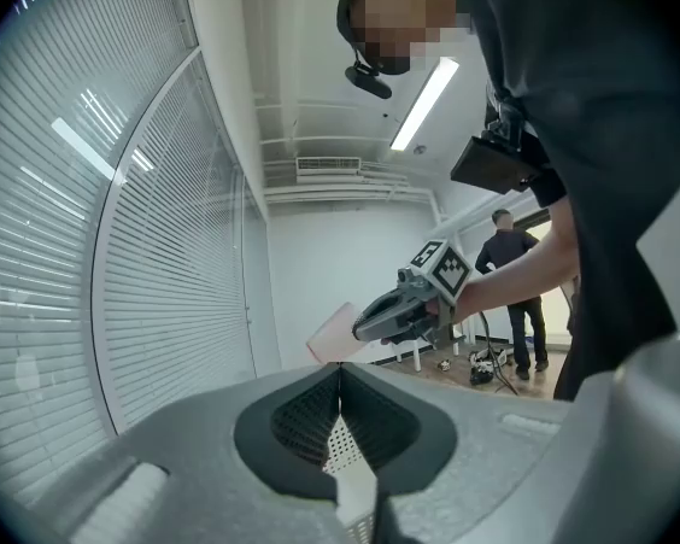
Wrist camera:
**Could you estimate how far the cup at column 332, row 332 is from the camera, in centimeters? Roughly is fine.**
It's roughly 28 centimeters from the lens.

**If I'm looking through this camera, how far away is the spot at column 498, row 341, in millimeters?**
Roughly 2348 millimeters from the viewpoint.

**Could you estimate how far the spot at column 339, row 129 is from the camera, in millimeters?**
Roughly 2236 millimeters from the viewpoint.

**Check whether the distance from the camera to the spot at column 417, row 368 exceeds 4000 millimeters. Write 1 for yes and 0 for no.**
0

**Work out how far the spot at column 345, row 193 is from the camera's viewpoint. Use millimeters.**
The depth is 2746 millimeters.

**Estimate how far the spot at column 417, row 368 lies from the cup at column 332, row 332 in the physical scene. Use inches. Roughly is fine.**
roughly 106 inches

